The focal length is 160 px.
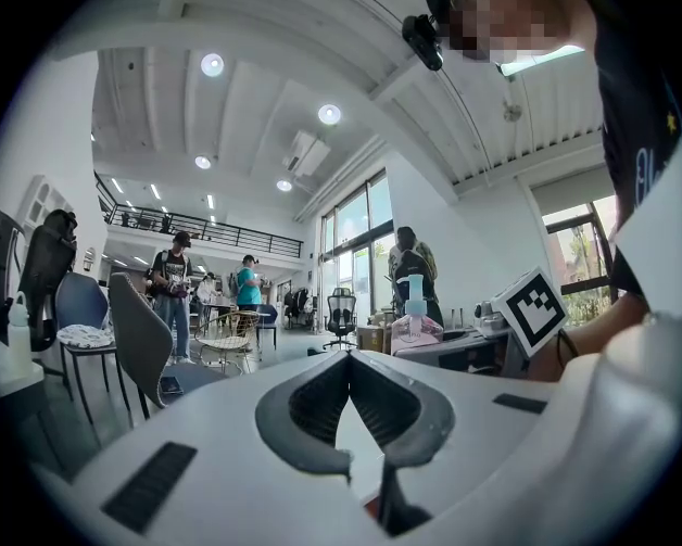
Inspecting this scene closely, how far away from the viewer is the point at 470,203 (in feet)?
6.23

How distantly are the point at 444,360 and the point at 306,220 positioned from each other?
6.82 meters

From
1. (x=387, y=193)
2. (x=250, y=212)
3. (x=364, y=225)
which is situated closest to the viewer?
(x=387, y=193)

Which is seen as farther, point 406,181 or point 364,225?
point 364,225

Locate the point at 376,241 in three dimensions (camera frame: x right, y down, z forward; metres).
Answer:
(0.852, -0.763, 3.860)

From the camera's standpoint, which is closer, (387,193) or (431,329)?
(431,329)

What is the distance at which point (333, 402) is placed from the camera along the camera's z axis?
8.2 centimetres

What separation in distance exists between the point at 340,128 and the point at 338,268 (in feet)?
12.95

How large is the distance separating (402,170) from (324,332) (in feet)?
14.50

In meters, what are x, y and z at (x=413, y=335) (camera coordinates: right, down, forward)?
(0.088, 0.077, 0.184)

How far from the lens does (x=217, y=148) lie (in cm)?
383.3

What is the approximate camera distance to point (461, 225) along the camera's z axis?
202.3 centimetres

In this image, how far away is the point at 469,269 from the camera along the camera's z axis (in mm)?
1891

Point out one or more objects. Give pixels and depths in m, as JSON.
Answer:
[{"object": "bottle", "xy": [413, 320], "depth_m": 0.192}]

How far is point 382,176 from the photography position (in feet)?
12.78

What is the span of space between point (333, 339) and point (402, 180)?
149.20 inches

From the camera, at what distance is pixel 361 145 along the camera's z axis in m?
3.87

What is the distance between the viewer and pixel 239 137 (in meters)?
3.64
